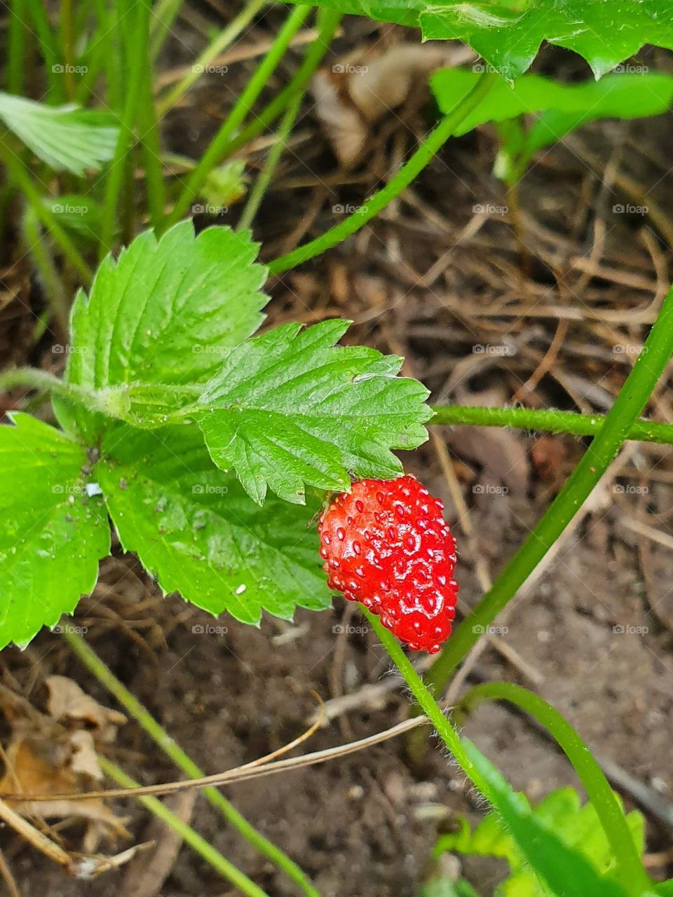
How far back from the lens is the dead leaf near (374,90)?
A. 0.38 m B. 0.20 m C. 0.05 m D. 0.10 m
Answer:
B. 0.20 m
Depth to the curved stem near (392,186), please.
A. 0.15 m B. 0.25 m C. 0.43 m
Answer:
A. 0.15 m
Relative to the camera, is the surface at (486,292) farther off than the red strawberry near (393,557)?
A. Yes B. No
Answer:
A. Yes
What's the depth to the small green leaflet near (308,412)?
A. 0.43 m B. 0.13 m C. 0.78 m D. 0.24 m
Answer:
B. 0.13 m
Compare the depth of the surface at (371,408) and the surface at (351,183). Which is farther?
A. the surface at (351,183) B. the surface at (371,408)
Answer:
A. the surface at (351,183)
Depth reading at the surface at (58,270)?
A. 0.02 m B. 0.08 m C. 0.04 m D. 0.18 m
Answer:
D. 0.18 m
From the curved stem near (392,186), how far is the small green leaflet near (308,412)?
A. 0.04 m B. 0.02 m
Answer:
A. 0.04 m
